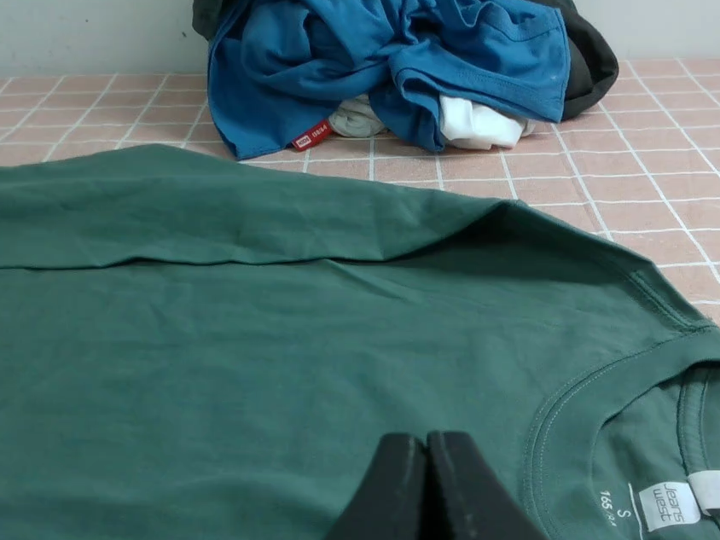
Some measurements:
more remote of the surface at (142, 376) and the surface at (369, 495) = the surface at (142, 376)
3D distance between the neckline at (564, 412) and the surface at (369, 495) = 26 cm
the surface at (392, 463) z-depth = 10 cm
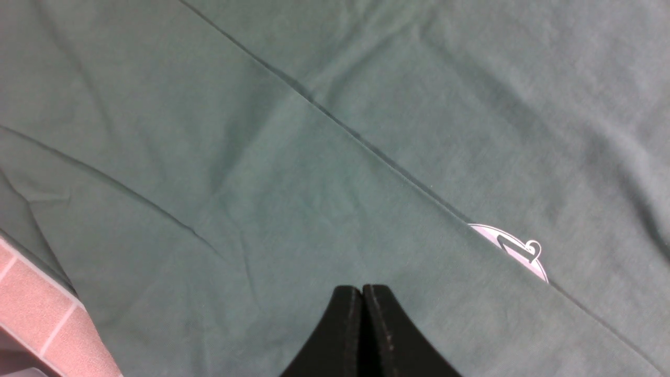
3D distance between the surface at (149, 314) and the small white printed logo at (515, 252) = 21 cm
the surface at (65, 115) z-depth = 30 cm
